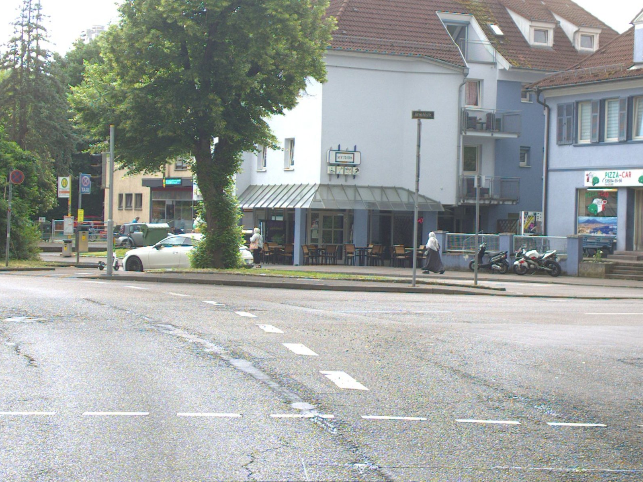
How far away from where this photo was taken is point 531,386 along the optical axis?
1338cm

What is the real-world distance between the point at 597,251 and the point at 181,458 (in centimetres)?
4537

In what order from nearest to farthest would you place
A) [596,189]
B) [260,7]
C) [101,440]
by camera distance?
1. [101,440]
2. [260,7]
3. [596,189]

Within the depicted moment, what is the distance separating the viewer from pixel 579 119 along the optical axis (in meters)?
53.7

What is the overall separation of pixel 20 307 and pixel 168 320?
3447mm

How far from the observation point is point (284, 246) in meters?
60.3

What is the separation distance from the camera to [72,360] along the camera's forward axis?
1440 cm

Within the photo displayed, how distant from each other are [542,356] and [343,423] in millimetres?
6825

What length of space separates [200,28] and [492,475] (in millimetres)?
25833

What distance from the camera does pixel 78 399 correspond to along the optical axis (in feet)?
36.7

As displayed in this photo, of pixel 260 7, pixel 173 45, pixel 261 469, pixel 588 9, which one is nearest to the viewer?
pixel 261 469

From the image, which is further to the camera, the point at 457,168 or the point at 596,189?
the point at 457,168

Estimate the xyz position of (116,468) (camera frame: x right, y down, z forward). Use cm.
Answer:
(-123, 136, 826)

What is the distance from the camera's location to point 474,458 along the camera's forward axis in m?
8.97

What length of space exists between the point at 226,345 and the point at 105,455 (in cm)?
780

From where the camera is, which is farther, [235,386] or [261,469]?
[235,386]

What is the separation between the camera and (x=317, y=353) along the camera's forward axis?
1567 cm

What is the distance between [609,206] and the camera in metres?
52.4

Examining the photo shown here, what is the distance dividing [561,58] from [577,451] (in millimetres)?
53613

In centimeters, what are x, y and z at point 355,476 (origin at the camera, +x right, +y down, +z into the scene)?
(20, 139, 818)

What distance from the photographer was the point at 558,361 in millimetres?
16213

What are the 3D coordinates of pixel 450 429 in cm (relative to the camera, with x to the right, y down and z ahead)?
(94, 137, 1008)

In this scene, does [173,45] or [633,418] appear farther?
[173,45]
